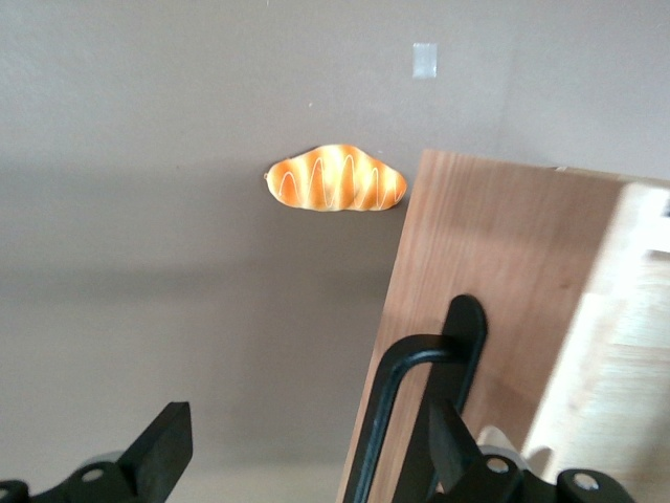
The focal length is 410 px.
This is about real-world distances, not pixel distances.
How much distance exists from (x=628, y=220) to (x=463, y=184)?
83 millimetres

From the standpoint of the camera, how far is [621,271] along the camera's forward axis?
4.65 inches

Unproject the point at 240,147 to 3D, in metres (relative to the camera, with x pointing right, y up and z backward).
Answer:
(-0.091, 0.103, -0.377)

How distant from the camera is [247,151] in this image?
14.96 inches

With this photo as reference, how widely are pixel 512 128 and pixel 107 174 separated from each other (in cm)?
40.1

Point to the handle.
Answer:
[382,419]

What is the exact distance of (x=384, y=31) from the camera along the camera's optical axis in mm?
372

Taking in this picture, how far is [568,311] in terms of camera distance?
0.125 metres

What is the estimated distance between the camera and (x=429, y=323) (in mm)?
204

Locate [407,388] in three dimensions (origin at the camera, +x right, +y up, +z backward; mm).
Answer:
(36, -68, -213)

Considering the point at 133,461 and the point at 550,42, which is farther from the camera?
the point at 550,42

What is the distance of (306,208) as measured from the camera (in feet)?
1.260

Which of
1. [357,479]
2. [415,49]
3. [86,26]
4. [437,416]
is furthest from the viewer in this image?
[415,49]

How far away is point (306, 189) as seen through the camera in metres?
0.368

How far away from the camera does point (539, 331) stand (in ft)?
0.443

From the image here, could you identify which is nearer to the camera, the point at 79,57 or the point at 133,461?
the point at 133,461

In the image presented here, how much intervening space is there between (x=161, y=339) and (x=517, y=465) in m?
0.392

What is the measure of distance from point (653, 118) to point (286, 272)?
44.7cm
